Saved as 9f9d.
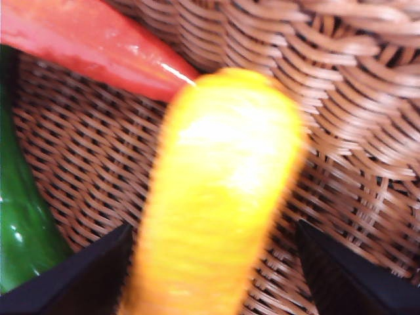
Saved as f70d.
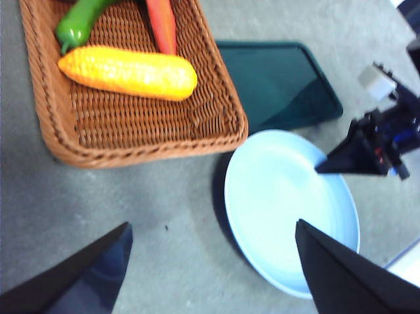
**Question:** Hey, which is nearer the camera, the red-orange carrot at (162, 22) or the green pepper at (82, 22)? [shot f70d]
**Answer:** the green pepper

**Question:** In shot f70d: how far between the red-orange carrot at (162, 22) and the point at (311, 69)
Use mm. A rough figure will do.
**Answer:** 300 millimeters

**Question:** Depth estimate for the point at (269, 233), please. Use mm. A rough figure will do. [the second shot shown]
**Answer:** 354 millimeters

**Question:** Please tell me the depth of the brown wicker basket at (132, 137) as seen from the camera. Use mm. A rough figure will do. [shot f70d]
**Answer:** 317 millimeters

